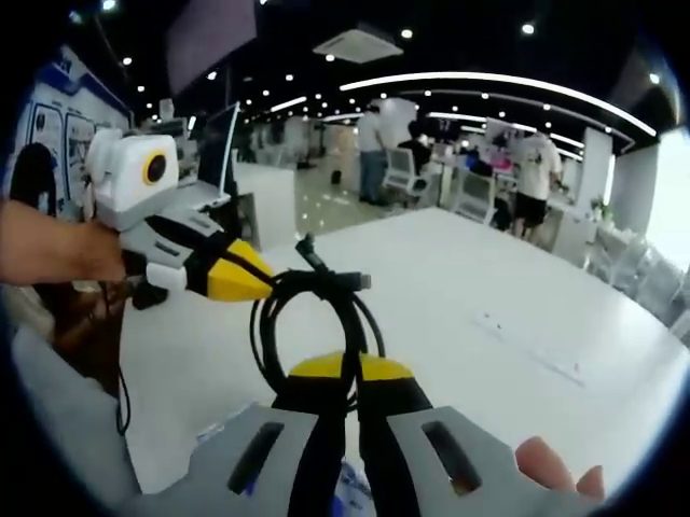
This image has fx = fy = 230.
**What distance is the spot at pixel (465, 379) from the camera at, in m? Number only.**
0.253

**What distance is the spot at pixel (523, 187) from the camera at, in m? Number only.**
1.825

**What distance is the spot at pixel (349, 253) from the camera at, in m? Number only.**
0.573

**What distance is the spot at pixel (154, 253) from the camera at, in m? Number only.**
0.118

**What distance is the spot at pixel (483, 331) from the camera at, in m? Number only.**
0.334

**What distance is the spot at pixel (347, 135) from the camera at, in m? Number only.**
4.618

